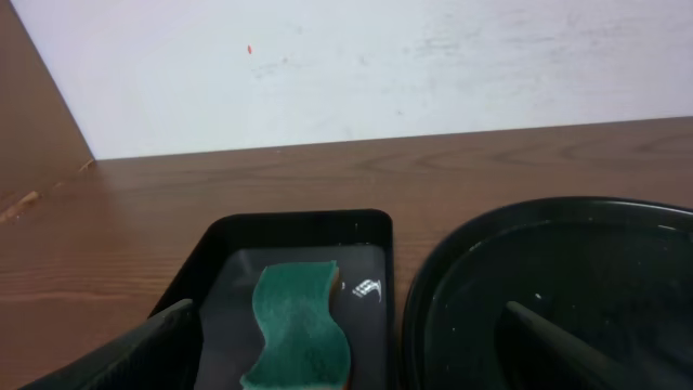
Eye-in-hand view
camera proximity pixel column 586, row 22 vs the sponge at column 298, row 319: sponge at column 298, row 319
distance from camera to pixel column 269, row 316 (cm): 27.1
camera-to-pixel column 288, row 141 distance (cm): 61.1
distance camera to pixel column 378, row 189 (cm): 46.6
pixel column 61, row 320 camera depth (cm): 32.6
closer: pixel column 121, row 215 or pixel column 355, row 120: pixel column 121, row 215
